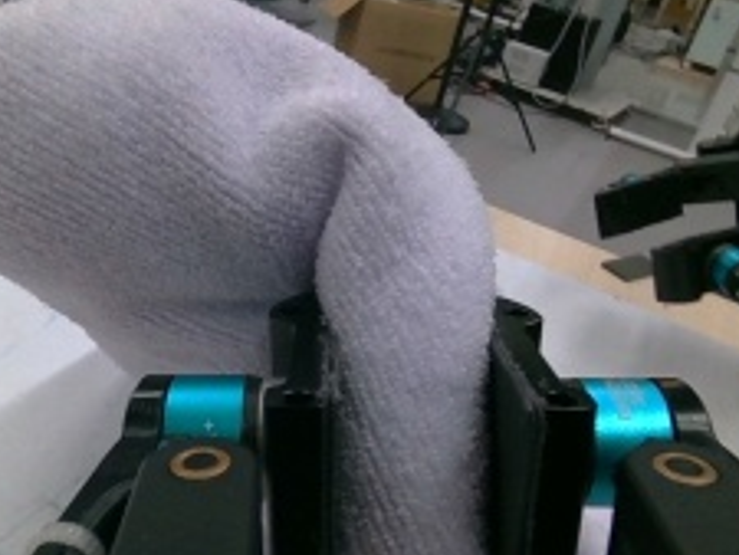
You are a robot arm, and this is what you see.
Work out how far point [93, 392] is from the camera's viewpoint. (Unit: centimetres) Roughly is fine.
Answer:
23 cm
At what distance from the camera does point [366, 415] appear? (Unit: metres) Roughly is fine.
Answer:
0.09 m
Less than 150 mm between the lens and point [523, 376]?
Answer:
yes
